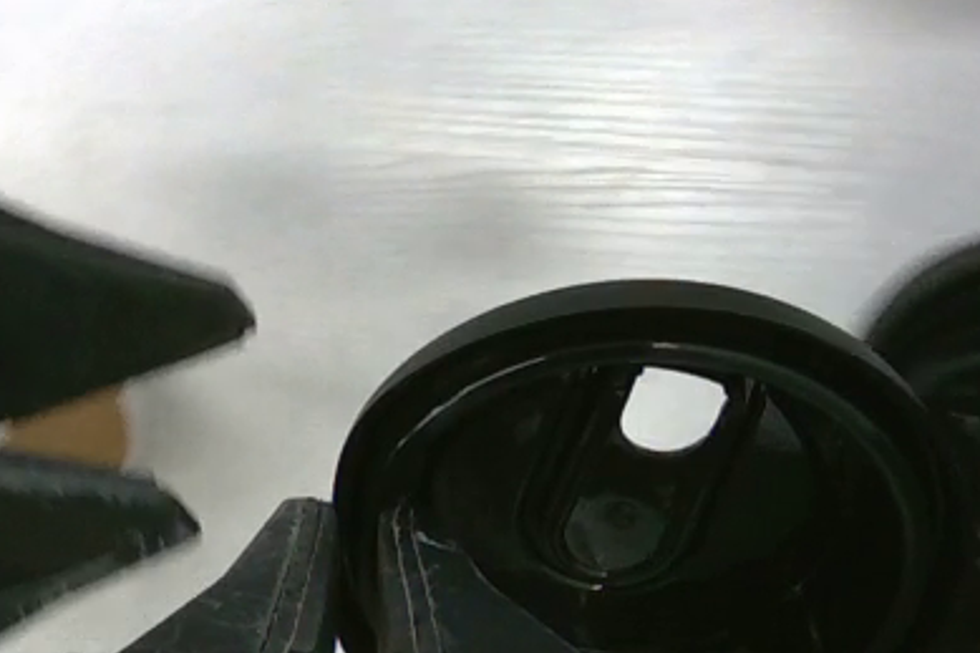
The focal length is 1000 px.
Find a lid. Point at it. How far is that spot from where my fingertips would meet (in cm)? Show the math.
Where the fingertips would meet: at (343, 477), depth ≈ 14.9 cm
Lid: at (784, 530), depth ≈ 14.8 cm
Ahead = object depth - fingertip depth = 14.8 - 14.9 = -0.1 cm
Right of the fingertips ≈ 6.6 cm
Down from the fingertips ≈ 0.8 cm
Total distance = √(ahead² + right² + down²) = √((-0.1)² + 6.6² + 0.8²) = 6.6 cm
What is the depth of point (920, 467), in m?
0.128
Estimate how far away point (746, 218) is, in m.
0.308
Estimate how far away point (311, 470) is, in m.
0.385
